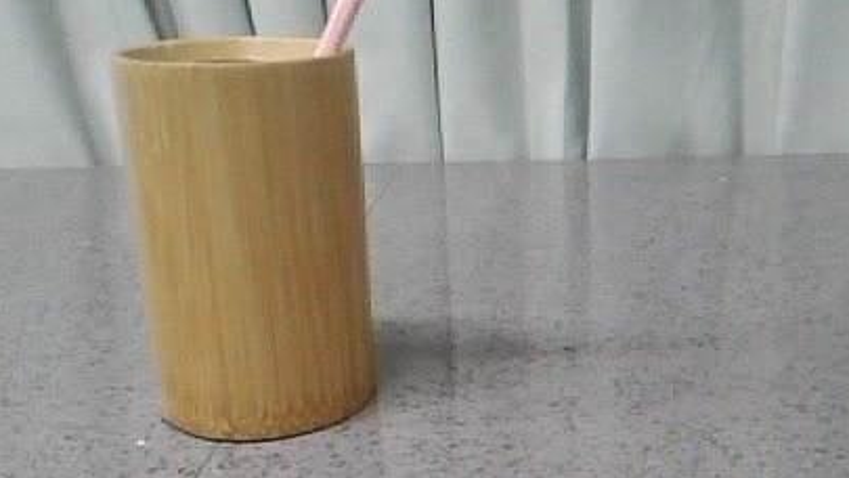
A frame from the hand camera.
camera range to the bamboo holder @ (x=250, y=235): 33.7 centimetres
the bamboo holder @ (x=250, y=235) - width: 7.5 centimetres
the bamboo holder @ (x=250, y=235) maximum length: 15.0 centimetres
